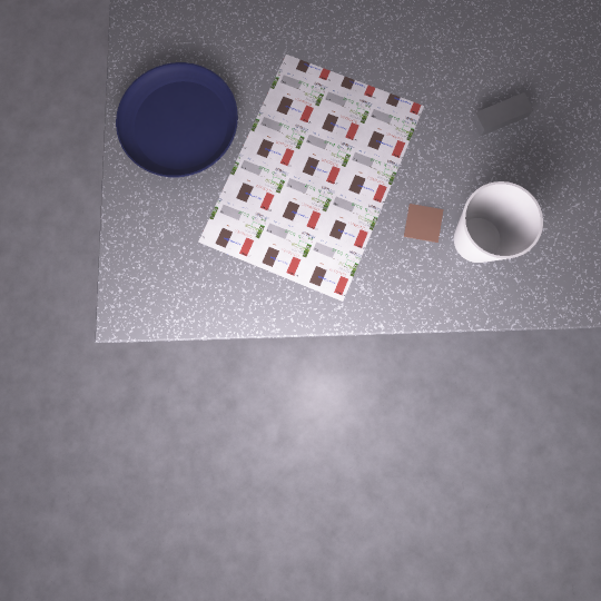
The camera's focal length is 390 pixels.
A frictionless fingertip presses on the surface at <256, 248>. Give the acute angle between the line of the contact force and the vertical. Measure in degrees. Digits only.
0
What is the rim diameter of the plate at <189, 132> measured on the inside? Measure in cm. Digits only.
16
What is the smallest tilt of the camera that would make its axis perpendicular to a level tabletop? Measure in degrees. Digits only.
9
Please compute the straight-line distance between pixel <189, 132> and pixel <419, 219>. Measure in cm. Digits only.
34
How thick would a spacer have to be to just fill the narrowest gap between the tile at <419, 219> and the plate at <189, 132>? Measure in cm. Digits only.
25
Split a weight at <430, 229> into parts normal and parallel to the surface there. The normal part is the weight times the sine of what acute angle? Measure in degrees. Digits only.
90
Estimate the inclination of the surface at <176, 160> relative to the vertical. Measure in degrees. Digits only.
90
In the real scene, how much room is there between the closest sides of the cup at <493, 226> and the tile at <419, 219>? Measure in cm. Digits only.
2
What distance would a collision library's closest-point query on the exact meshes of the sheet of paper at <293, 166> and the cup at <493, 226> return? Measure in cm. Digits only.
10
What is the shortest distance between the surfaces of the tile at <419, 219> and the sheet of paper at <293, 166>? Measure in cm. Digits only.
3
